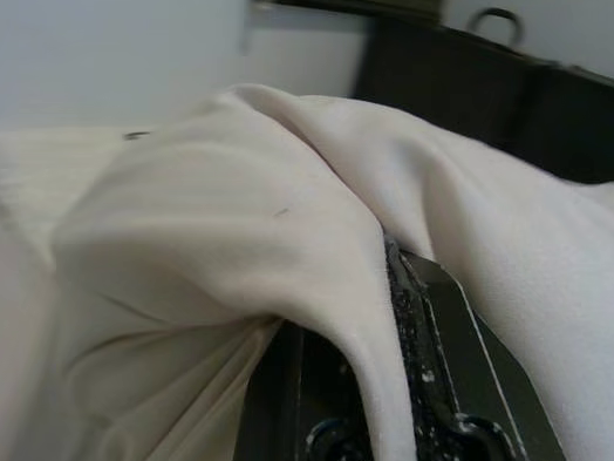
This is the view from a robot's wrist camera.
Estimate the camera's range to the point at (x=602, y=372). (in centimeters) Around 7.0 centimeters.
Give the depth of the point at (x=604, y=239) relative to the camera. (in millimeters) Around 95 millimeters.
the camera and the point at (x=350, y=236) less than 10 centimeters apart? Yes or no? Yes.
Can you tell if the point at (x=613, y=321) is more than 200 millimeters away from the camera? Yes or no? No.
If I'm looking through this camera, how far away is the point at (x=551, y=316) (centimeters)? Around 7.6 centimeters.
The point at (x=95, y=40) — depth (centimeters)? Around 84.3 centimeters.
